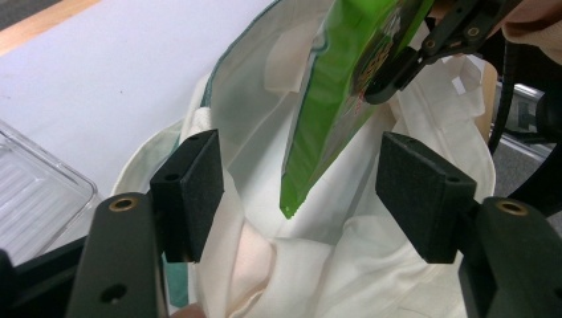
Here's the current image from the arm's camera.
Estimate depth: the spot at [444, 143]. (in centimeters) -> 24.2 cm
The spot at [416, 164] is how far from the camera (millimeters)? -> 87 mm
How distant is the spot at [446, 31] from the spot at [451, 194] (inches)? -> 5.4 in
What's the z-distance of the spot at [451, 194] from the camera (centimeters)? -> 7.5 cm
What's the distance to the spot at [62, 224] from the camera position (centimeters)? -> 23.1 cm
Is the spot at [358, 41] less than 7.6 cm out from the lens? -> no
